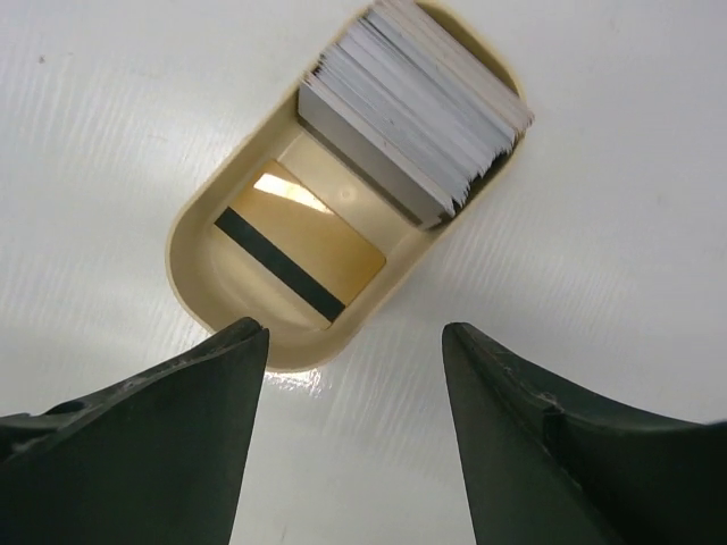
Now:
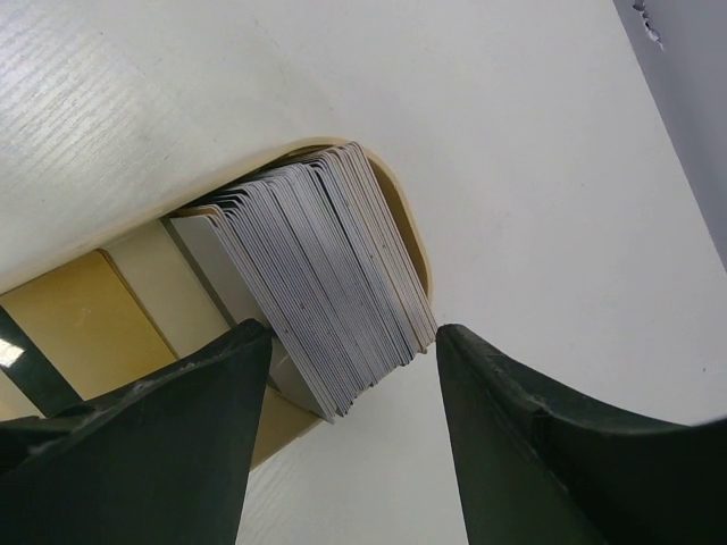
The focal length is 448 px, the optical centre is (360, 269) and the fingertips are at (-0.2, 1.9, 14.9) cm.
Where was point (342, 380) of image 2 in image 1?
[449, 174]
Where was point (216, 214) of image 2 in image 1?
[309, 76]
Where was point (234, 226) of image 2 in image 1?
[322, 80]
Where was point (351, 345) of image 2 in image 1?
[445, 142]
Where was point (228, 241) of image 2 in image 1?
[322, 92]
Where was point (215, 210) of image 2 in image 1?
[307, 74]
